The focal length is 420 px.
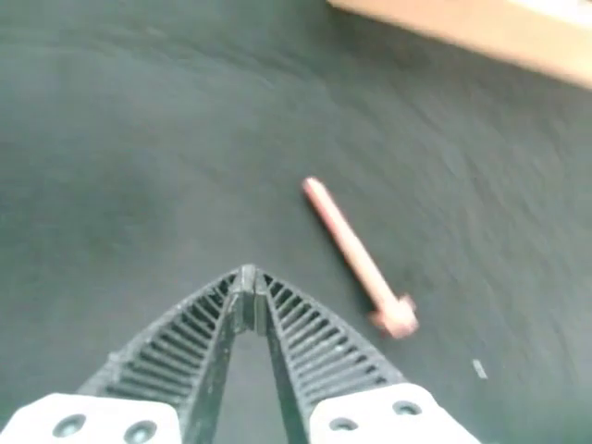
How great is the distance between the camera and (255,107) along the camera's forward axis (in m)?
0.191

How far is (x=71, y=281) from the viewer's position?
0.175 meters

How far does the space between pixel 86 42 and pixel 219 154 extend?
0.078 metres

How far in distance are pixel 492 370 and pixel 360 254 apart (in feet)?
0.266

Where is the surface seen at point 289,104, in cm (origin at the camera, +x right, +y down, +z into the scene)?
(-0.3, -5.4, 19.3)

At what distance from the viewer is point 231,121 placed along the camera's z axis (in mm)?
189

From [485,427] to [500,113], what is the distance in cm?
14.4

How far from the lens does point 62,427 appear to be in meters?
0.068

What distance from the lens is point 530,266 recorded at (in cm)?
19.3

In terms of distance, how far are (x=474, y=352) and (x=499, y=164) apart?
0.287 feet

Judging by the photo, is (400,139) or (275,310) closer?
(275,310)

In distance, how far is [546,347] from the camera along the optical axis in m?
0.189

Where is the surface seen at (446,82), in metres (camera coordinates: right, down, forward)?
(0.072, -0.066, 0.200)

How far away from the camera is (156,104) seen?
187 mm

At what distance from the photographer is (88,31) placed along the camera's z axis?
0.620 ft

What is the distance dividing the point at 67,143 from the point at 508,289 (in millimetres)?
206

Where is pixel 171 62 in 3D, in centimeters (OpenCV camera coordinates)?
(-5.6, -7.2, 19.0)

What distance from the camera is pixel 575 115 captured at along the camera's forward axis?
0.204m

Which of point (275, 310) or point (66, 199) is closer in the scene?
point (275, 310)

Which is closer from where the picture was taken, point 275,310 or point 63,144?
point 275,310
